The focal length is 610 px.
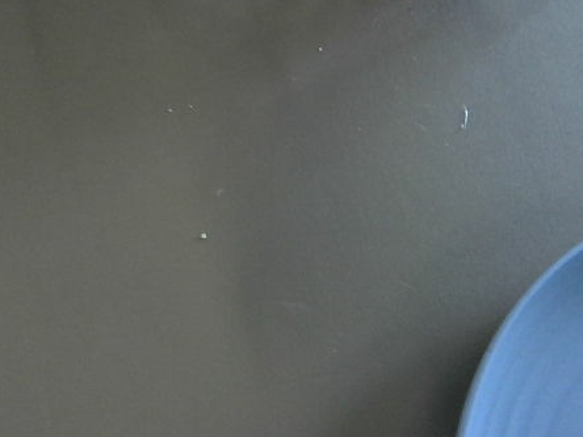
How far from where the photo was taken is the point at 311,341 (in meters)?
0.227

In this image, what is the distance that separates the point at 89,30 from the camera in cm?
24.1

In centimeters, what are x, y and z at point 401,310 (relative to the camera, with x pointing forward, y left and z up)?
(23.6, -4.2, -3.5)

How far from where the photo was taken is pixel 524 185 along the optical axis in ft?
0.849

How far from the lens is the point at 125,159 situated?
231 millimetres

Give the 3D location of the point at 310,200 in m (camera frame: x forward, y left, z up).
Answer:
(0.240, -0.007, 0.007)

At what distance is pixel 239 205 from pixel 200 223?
0.055 ft

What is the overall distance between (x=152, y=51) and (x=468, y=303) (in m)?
0.161

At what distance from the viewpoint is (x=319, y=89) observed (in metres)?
0.252

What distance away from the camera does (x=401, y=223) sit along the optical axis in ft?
0.803

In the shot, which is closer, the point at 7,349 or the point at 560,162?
the point at 7,349

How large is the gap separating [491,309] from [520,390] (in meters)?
0.032

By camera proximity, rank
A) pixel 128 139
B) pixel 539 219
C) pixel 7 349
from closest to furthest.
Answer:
1. pixel 7 349
2. pixel 128 139
3. pixel 539 219

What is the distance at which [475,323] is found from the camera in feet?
0.791

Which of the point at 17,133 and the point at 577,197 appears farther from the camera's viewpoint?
the point at 577,197

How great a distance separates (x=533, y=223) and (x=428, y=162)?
51 mm

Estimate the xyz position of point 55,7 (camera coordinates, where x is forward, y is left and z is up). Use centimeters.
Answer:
(24.1, 9.4, 8.4)

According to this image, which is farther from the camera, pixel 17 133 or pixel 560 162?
pixel 560 162

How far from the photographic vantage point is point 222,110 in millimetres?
243

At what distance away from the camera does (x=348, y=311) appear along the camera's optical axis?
0.763 feet

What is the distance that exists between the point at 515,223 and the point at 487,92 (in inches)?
2.32

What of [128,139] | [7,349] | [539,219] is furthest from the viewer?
[539,219]
